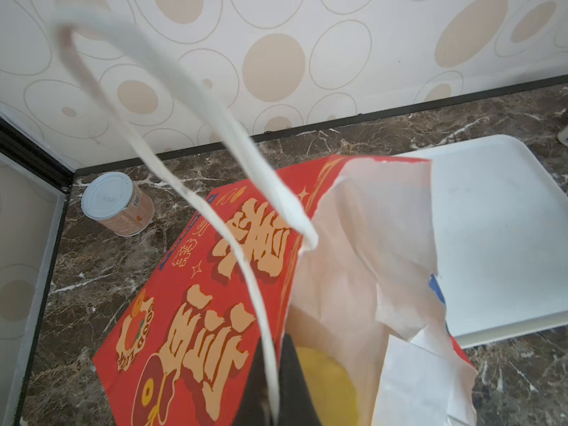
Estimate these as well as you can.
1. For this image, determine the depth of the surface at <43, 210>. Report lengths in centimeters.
42.2 centimeters, roughly.
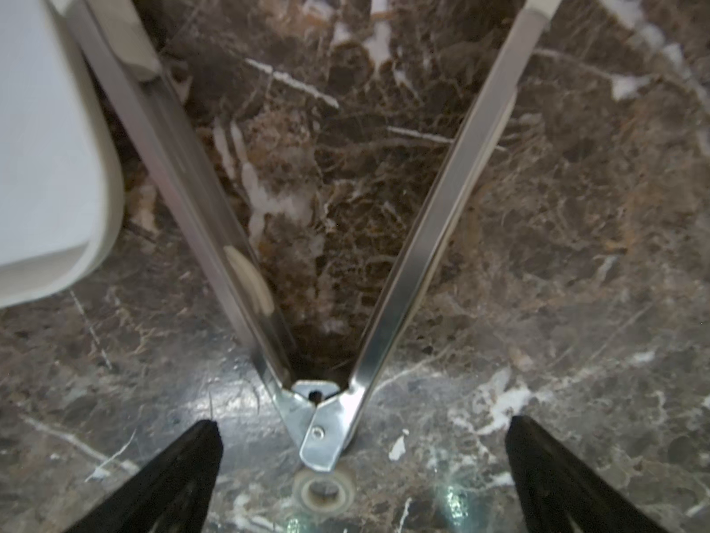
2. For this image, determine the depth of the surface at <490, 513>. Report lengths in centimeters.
13.2 centimeters, roughly.
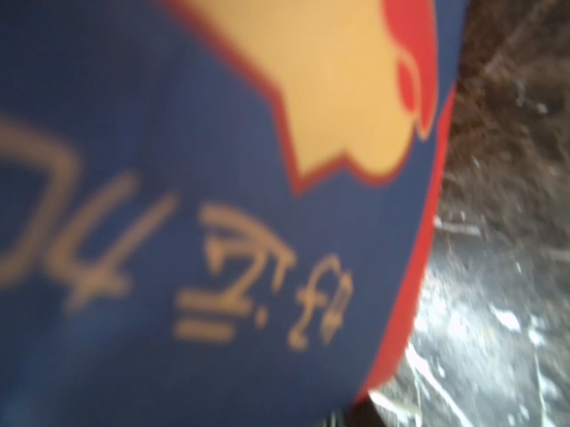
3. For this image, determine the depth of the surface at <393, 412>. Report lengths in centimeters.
19.0 centimeters, roughly.
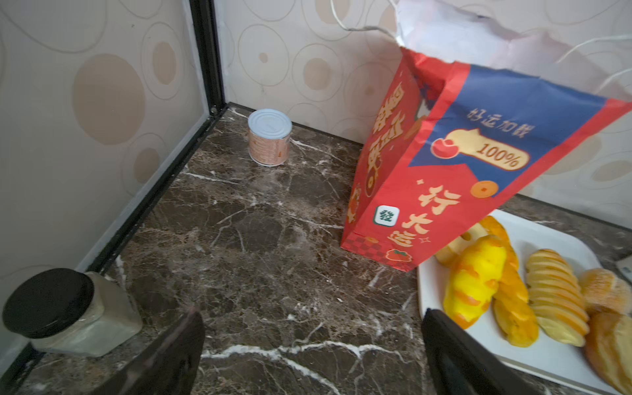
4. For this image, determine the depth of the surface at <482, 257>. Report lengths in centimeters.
29.4 centimeters, roughly.
